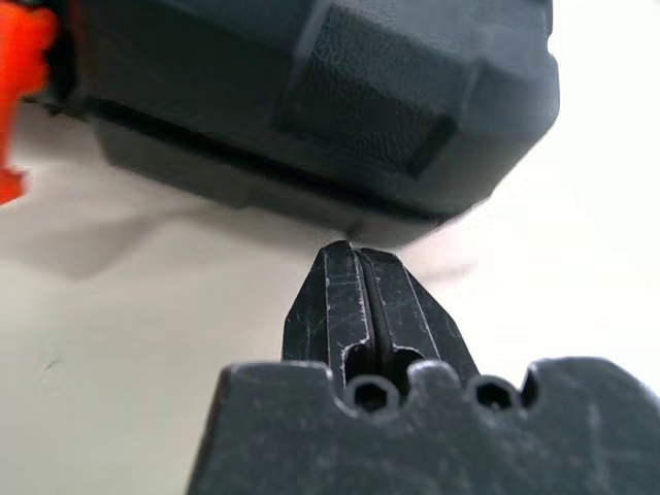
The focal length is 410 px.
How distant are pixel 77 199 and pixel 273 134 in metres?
0.061

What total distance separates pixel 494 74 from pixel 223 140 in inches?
2.14

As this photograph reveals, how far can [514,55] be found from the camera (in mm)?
80

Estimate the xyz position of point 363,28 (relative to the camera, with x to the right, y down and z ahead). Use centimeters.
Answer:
(0.6, -3.7, 7.0)

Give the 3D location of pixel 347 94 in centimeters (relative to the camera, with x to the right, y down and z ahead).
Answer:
(0.4, -2.7, 7.5)

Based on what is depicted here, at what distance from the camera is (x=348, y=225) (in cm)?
10.4

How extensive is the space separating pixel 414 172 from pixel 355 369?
4.3 centimetres

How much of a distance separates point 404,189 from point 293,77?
0.113 feet

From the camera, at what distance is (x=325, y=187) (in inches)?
3.65

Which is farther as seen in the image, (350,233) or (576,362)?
(350,233)

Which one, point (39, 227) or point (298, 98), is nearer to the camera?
point (298, 98)

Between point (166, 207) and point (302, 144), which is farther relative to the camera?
point (166, 207)

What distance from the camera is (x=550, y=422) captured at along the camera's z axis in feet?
0.147

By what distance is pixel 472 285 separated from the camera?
0.461 feet

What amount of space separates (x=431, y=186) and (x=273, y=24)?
0.045 metres

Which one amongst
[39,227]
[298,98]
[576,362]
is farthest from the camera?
[39,227]

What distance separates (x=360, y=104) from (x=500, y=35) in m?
0.032

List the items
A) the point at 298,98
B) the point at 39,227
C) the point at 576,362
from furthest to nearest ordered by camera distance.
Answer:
the point at 39,227 > the point at 298,98 > the point at 576,362

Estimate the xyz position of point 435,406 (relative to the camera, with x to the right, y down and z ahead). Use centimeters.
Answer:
(1.3, 1.9, 4.7)

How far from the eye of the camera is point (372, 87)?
7.4 centimetres

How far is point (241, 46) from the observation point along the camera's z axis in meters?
0.068

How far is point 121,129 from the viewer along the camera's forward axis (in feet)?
0.281

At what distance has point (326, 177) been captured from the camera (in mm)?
91
